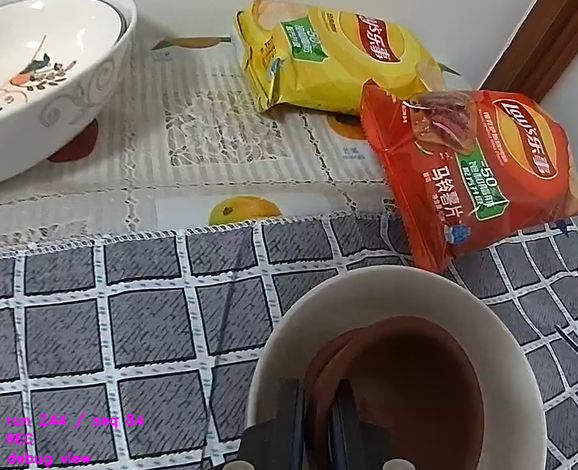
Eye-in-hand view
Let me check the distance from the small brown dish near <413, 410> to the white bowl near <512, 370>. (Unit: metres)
0.054 metres
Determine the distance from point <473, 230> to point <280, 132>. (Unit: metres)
0.141 metres
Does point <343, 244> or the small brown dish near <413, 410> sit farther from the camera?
point <343, 244>
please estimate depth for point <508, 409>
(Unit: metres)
0.141 metres
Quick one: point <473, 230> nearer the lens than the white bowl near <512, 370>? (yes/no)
no
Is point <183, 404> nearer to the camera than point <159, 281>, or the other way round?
point <183, 404>
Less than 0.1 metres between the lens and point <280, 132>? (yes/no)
no
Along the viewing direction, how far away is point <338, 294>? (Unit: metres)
0.145 metres
